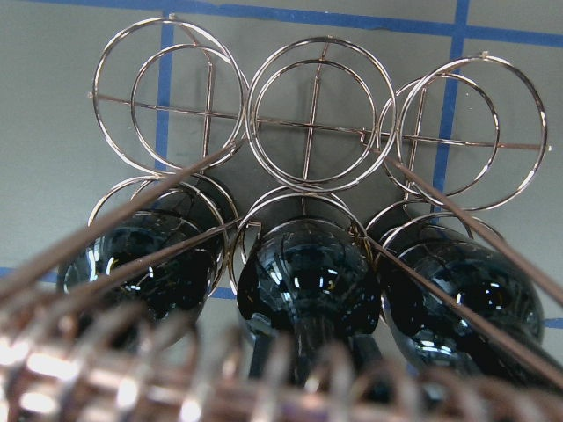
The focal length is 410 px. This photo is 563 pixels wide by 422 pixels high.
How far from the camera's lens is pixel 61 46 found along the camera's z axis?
13.32 inches

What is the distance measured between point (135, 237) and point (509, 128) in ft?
1.014

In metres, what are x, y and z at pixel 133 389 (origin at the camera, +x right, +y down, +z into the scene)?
(-0.041, 0.049, 0.111)

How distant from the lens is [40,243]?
36.5cm

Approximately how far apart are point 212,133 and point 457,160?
20.9 centimetres

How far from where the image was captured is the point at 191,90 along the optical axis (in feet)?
1.121

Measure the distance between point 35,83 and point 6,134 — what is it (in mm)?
52

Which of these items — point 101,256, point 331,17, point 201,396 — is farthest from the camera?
point 331,17

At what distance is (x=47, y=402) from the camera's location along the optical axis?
0.359 ft

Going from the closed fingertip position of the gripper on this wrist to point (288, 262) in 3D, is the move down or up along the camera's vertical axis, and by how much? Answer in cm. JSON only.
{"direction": "up", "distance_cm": 3.3}

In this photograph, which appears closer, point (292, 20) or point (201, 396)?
point (201, 396)

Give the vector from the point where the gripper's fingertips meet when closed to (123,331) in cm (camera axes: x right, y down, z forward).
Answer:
(-7.6, -0.9, 0.3)

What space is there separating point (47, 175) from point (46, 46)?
0.354 feet

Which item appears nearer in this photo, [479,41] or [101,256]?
[101,256]

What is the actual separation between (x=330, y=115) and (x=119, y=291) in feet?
0.756

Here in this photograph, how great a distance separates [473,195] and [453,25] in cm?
14.1

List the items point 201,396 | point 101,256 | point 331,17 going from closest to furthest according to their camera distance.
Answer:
point 201,396 < point 101,256 < point 331,17

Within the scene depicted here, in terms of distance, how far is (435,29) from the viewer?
13.05 inches

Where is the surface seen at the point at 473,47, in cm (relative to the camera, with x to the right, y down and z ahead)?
(15.5, -13.4, 33.3)

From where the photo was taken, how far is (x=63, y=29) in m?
0.336

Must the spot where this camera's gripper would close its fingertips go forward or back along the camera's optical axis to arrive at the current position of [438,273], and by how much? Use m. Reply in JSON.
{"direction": "forward", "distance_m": 0.043}

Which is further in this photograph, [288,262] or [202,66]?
[202,66]

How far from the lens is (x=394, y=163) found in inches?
12.97

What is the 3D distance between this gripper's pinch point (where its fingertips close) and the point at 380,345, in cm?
23.5

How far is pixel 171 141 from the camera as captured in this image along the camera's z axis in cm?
34.8

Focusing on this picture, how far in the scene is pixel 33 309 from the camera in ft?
0.430

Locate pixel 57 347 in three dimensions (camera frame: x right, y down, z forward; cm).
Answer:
(-6.9, 4.2, 12.4)
